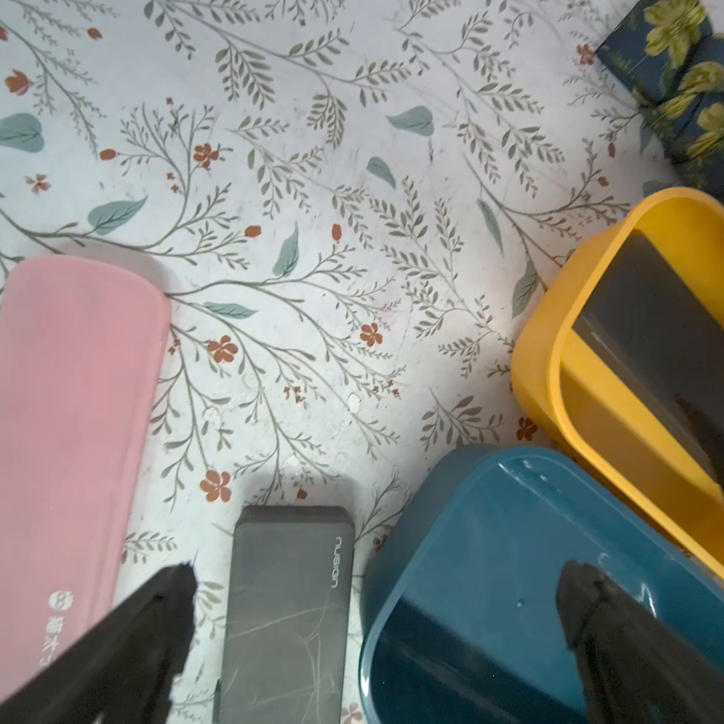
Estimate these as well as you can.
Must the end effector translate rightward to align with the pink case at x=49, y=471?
no
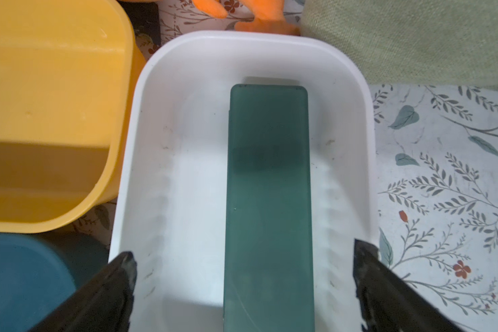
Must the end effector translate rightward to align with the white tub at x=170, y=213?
no
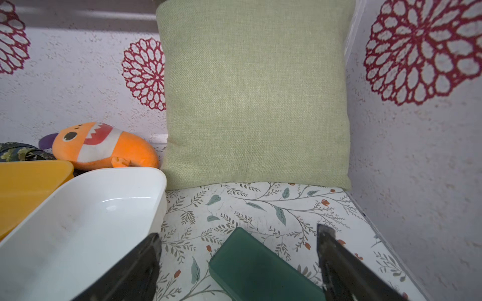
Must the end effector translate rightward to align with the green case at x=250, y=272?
yes
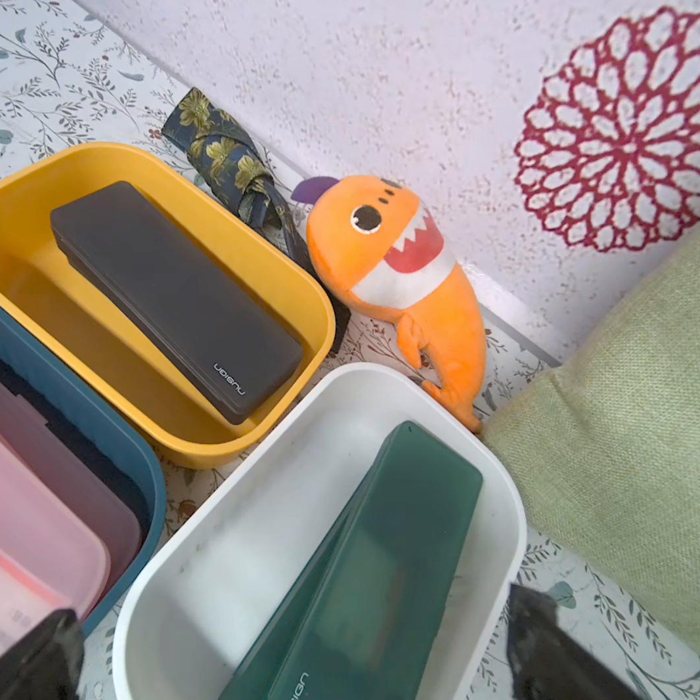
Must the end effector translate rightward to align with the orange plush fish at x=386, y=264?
yes
